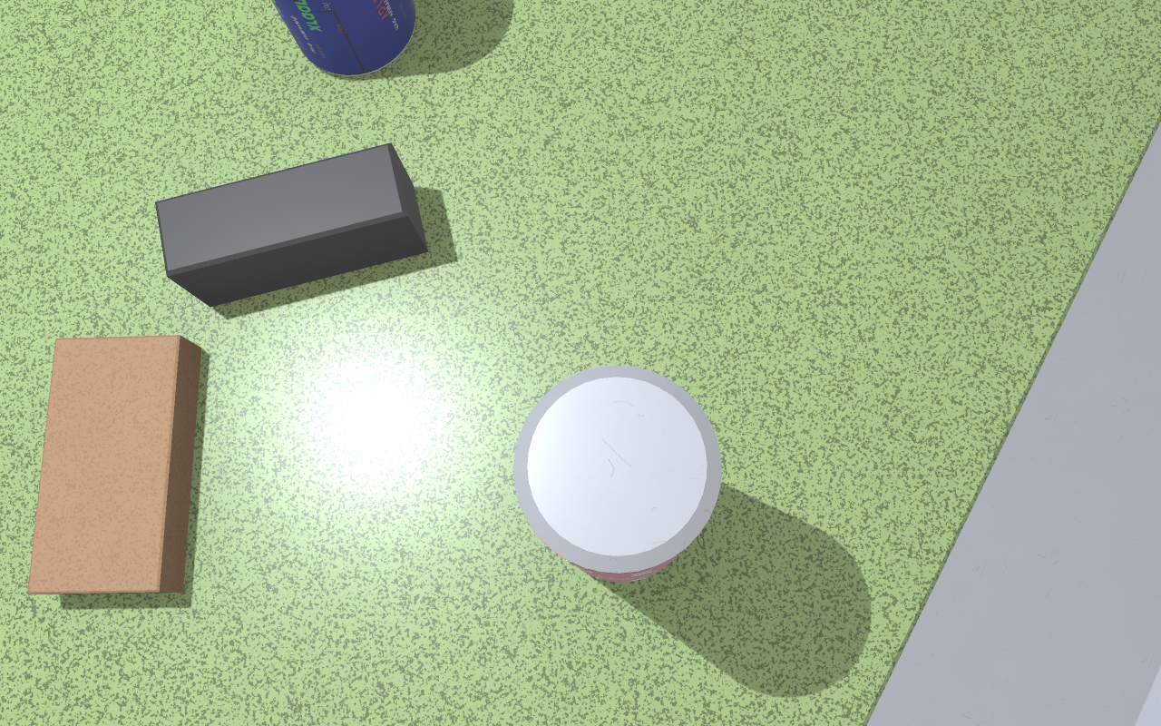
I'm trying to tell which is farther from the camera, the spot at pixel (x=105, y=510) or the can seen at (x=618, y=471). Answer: the spot at pixel (x=105, y=510)
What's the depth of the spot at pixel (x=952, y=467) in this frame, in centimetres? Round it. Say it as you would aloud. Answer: thirty-eight centimetres
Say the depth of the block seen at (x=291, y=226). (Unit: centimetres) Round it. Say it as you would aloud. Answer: thirty-seven centimetres
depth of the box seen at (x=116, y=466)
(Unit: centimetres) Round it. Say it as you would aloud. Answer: thirty-seven centimetres
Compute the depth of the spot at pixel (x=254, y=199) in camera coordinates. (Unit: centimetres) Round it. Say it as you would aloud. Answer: thirty-seven centimetres
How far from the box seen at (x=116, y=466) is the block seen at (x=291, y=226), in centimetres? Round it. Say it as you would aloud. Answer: eleven centimetres
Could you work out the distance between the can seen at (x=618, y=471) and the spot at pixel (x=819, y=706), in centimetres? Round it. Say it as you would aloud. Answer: seventeen centimetres
